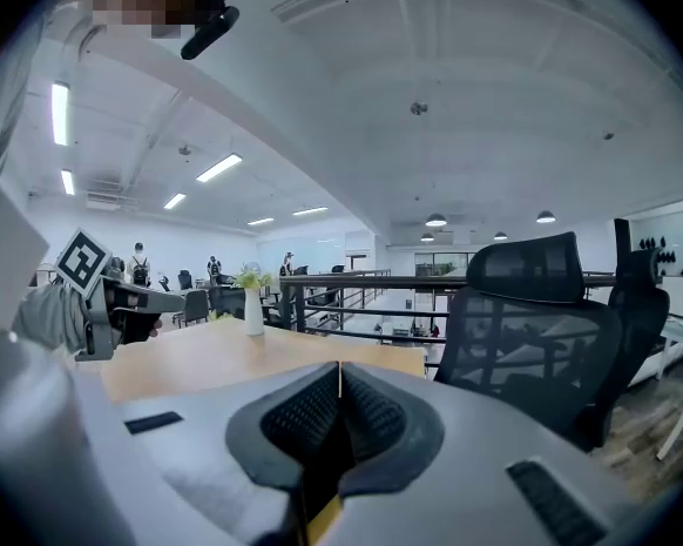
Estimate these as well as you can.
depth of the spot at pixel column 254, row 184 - 3.850 meters
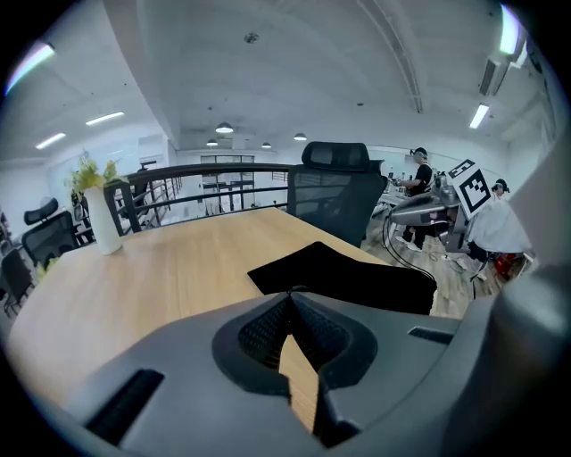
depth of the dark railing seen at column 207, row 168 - 0.820 meters
